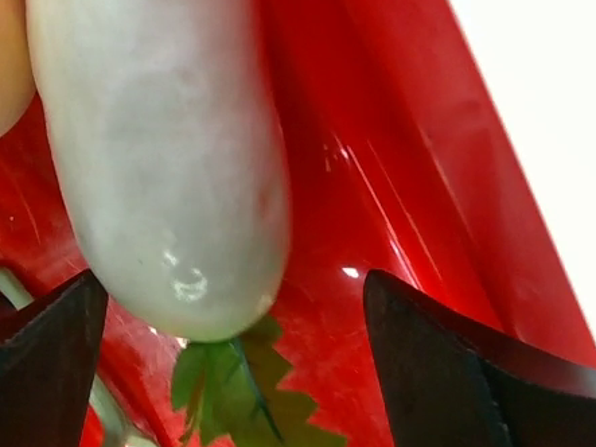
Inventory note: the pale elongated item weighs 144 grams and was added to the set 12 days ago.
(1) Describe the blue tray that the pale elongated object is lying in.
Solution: The tray is red, not blue.
(2) Is the closest approach of the TCP's axis to the pale elongated vegetable near (156, 115) within 0.03 meters? Answer yes or no.
Solution: no
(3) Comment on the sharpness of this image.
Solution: Somewhat soft and blurry.
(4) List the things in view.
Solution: A pale elongated vegetable-like object, a green jagged leaf-like piece, part of a yellowish-orange object, some thin greenish stems, a red tray, a white surface and two dark gripper fingers.
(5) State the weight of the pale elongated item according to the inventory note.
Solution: The pale elongated item weighs 144 grams.
